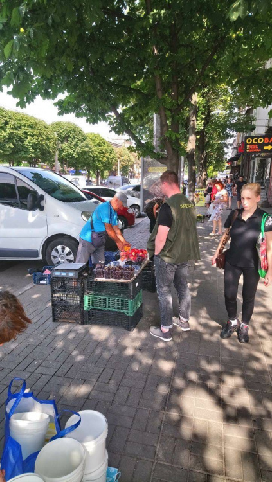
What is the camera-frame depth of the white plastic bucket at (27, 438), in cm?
206.8
